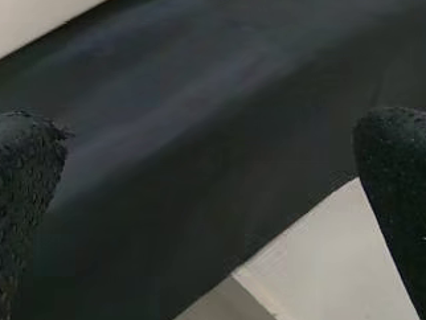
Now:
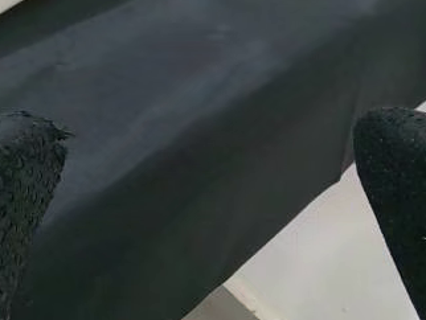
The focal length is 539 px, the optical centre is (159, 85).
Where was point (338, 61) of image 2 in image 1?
[361, 55]
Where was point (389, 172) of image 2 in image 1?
on the gripper
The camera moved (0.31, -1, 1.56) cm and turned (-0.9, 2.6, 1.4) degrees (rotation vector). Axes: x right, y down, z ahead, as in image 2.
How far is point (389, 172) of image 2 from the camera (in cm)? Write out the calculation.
Same point in image 1: it moves with the camera, so can't triangulate
Estimated depth ≈ 8.8 cm
